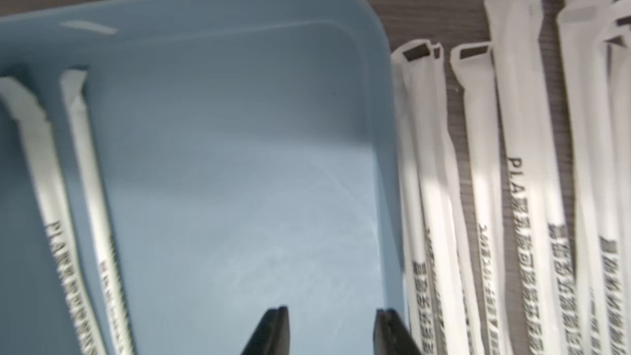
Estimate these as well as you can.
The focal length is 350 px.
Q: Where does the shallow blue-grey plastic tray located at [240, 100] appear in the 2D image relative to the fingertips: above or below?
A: above
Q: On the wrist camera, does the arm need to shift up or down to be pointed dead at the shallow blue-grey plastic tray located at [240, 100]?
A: up
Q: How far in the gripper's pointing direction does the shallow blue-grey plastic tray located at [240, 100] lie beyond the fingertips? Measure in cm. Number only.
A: 7.0
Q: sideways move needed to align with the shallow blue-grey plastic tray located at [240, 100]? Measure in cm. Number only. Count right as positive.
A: -4.3
